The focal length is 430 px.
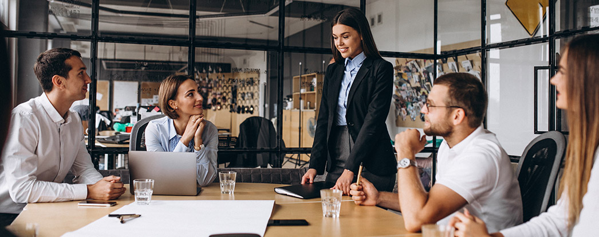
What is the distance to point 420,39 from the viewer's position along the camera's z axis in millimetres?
4410

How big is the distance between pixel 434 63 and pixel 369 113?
7.65 ft

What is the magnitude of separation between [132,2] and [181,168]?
225 centimetres

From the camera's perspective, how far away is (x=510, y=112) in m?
4.11

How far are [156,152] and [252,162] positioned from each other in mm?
1905

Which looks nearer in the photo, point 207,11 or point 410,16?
point 207,11

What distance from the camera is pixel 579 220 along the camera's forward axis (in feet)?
3.89

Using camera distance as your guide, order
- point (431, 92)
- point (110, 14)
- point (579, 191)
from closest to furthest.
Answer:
point (579, 191), point (431, 92), point (110, 14)

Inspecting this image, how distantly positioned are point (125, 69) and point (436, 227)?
314 centimetres

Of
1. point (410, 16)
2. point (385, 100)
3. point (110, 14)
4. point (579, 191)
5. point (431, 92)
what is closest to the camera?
point (579, 191)

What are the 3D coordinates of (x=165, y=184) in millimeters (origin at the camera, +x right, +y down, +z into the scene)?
(-599, 294, 1931)

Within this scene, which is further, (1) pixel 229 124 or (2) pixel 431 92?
(1) pixel 229 124

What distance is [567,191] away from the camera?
1.25 meters

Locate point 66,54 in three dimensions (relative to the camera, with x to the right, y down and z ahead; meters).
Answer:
(-1.22, -0.34, 2.27)

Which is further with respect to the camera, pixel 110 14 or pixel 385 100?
pixel 110 14

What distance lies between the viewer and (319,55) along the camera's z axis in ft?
13.0

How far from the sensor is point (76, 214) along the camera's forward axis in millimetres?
1560

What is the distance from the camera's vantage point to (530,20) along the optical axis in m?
3.81

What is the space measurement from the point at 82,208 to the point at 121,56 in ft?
7.24

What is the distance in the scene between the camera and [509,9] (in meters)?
4.05

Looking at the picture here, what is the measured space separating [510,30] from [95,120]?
3.71 meters

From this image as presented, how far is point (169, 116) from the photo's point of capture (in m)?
2.55

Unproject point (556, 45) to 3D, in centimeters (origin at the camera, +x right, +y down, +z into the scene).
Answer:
(210, -60, 353)
